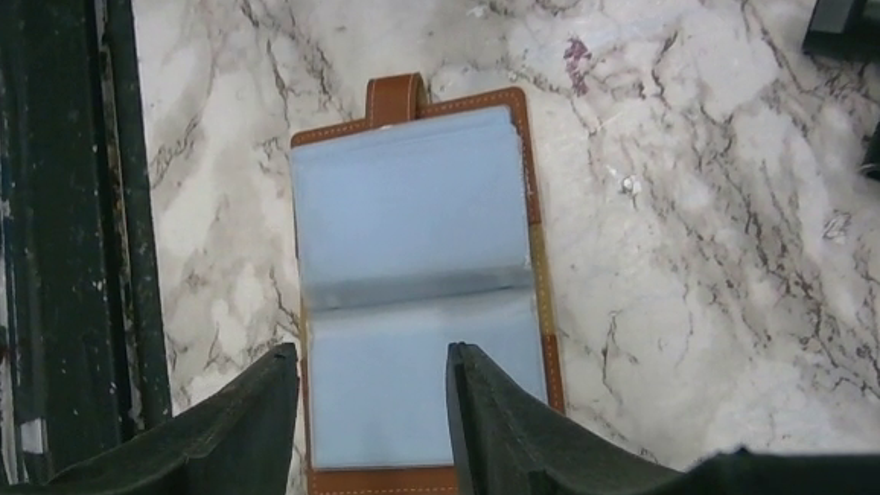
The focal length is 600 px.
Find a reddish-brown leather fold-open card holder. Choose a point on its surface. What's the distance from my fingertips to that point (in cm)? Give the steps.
Where the fingertips would meet: pixel (374, 360), depth ≈ 14.9 cm
Reddish-brown leather fold-open card holder: pixel (414, 262), depth ≈ 23.5 cm
Forward = object depth - fingertip depth = 23.5 - 14.9 = 8.6 cm
Right of the fingertips ≈ 1.3 cm
Down from the fingertips ≈ -2.7 cm
Distance = √(forward² + right² + down²) = √(8.6² + 1.3² + (-2.7)²) = 9.1 cm
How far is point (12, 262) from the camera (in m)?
0.316
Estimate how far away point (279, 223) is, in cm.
27.1
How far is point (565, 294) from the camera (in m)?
0.228
